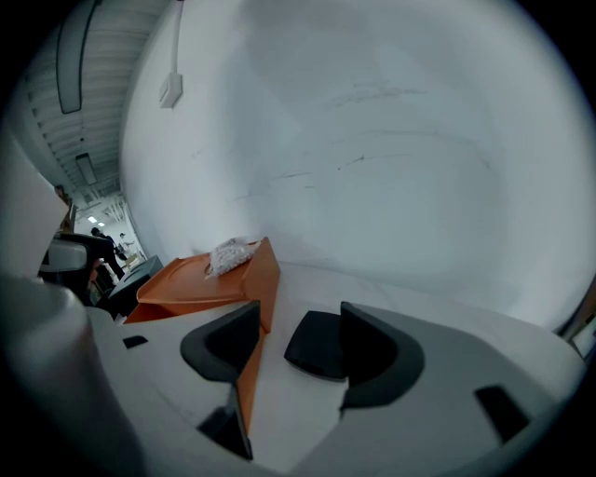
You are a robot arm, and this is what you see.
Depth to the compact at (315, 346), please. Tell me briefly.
11.9 cm.
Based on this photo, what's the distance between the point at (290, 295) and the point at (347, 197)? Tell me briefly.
Roughly 17.7 cm.
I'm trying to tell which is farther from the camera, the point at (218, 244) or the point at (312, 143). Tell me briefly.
The point at (218, 244).
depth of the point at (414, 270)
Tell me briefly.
19.0 cm or so.
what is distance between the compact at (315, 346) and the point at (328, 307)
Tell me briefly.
roughly 6.6 cm
